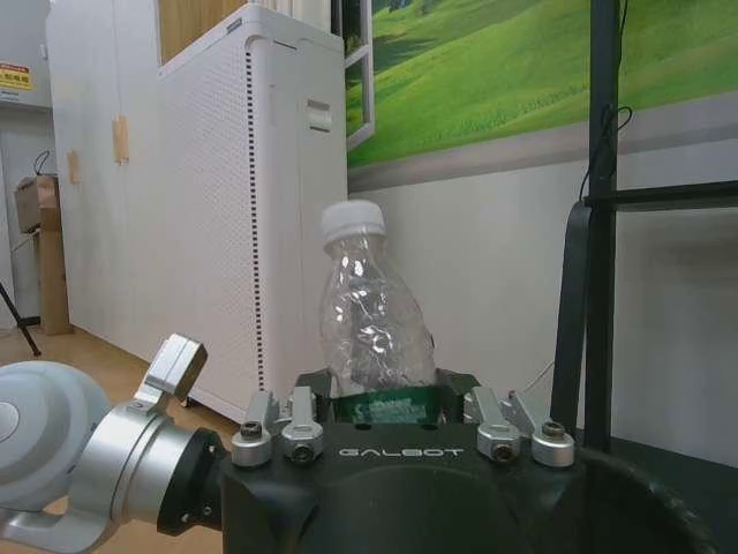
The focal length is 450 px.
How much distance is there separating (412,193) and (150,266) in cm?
94.5

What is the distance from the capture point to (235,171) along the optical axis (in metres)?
1.069

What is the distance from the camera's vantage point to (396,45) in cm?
134.9

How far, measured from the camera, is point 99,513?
0.273m

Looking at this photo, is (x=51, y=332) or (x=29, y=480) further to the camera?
(x=51, y=332)

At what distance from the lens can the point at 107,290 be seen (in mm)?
1978

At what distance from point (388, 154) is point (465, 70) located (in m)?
0.333

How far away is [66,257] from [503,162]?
2480mm

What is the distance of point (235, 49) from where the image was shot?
3.372 feet

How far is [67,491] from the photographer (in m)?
0.284

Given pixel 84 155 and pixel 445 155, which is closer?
pixel 445 155

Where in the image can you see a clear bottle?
(371, 313)

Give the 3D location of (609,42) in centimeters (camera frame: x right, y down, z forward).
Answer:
(44.8, -43.3, 81.3)

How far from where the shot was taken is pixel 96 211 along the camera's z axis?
6.627 ft

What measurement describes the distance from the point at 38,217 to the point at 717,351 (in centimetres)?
308.2

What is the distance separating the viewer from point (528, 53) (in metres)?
1.061

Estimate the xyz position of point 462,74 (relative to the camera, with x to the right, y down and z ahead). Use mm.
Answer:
(266, -547, 1193)
